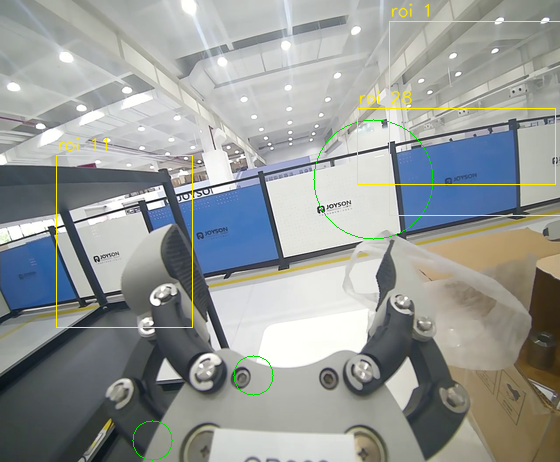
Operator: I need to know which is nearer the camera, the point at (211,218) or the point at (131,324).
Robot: The point at (131,324).
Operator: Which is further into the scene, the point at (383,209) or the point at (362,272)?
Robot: The point at (383,209).
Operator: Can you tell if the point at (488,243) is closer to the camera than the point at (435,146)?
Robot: Yes.
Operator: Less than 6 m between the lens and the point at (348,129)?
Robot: No.
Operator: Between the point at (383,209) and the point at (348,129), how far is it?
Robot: 6.5 m.
